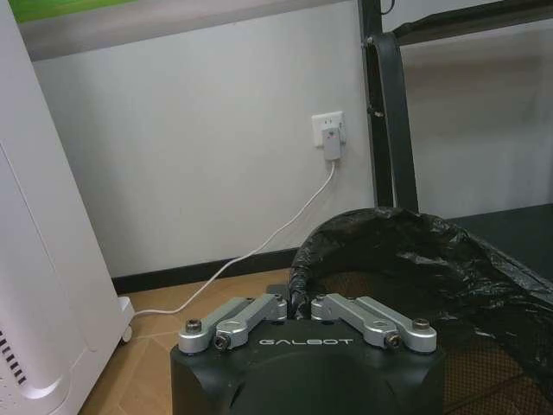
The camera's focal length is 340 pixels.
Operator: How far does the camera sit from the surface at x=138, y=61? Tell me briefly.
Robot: The scene depth at the surface at x=138, y=61 is 85.8 cm.
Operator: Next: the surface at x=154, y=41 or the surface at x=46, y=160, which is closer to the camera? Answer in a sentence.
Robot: Comparing how far the surface at x=154, y=41 and the surface at x=46, y=160 are from the camera, the nearer is the surface at x=46, y=160.
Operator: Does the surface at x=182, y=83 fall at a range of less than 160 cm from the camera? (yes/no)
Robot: yes
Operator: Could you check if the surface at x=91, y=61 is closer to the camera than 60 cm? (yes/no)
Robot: no
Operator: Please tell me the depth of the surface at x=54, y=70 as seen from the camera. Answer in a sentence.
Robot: Judging by eye, the surface at x=54, y=70 is 85.7 cm from the camera.
